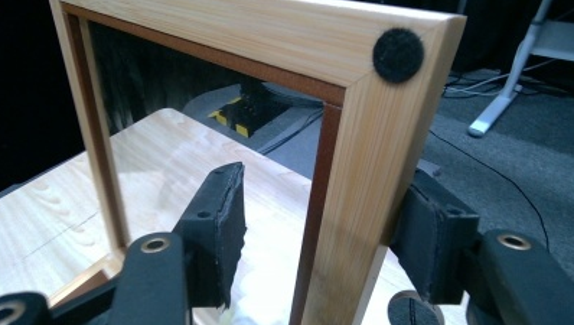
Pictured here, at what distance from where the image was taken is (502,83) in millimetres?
1703

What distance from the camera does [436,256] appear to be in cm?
7.2

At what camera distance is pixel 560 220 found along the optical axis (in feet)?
3.511

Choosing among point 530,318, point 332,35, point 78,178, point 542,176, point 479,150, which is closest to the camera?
point 530,318

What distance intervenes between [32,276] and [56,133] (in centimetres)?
84.6

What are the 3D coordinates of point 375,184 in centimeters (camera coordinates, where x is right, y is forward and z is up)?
(2.1, 7.5, -0.5)

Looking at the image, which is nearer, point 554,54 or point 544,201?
point 544,201

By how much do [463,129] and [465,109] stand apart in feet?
0.593

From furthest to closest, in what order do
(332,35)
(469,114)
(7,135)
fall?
1. (469,114)
2. (7,135)
3. (332,35)

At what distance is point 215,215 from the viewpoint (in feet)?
0.236

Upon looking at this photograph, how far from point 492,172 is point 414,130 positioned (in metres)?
1.441

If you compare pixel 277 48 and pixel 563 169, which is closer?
pixel 277 48

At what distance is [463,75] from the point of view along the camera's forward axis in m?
1.814

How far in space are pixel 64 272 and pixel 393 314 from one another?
1.207 ft

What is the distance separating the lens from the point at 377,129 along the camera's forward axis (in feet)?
0.230

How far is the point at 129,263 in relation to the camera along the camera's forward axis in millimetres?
60

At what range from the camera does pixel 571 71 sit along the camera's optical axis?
154.6 cm

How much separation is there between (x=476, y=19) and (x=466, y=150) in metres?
0.791

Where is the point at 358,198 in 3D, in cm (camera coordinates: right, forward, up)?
(1.8, 8.0, -0.9)

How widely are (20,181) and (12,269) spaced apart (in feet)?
2.765

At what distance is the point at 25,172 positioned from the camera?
1.015 m

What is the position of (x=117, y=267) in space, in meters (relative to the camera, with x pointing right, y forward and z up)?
(-0.149, 0.273, -0.093)

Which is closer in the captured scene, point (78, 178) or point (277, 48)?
point (277, 48)
